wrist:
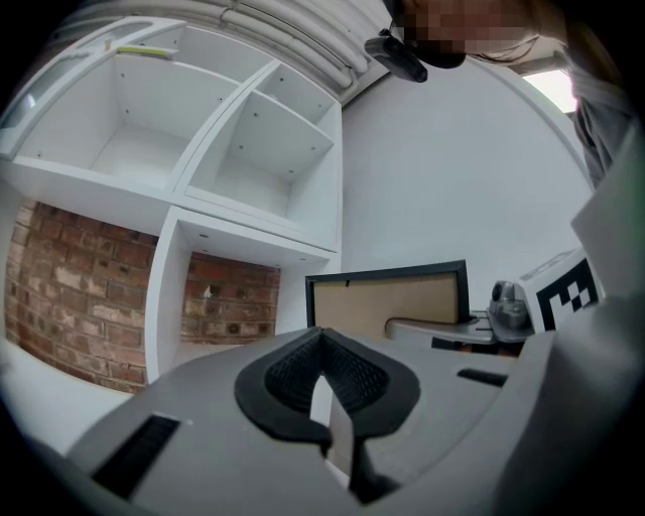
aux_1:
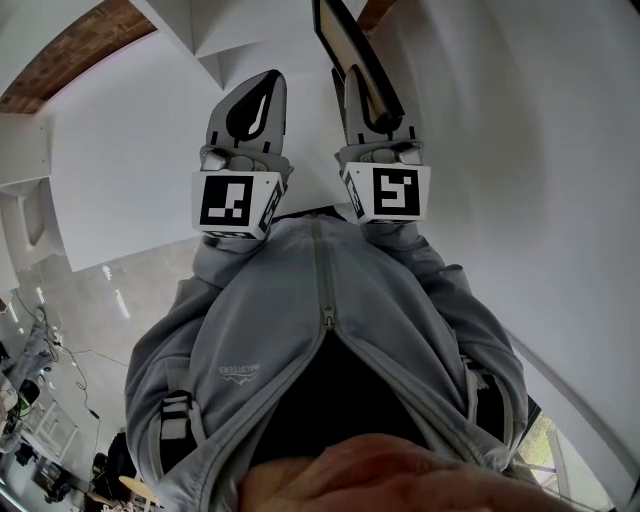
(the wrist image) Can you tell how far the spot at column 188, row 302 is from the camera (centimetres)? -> approx. 34.5 centimetres
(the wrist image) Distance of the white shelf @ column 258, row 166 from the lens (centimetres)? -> approx. 45.6 centimetres
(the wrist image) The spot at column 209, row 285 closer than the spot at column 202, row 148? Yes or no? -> no
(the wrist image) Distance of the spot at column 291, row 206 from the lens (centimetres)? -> approx. 50.1 centimetres
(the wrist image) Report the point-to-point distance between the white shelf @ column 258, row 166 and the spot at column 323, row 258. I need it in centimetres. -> approx. 42.0 centimetres
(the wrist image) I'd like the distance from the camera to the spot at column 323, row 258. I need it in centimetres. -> approx. 29.0 centimetres
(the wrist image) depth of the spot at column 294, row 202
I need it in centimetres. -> approx. 48.9 centimetres
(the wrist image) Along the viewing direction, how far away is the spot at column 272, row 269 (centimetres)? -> approx. 53.3 centimetres
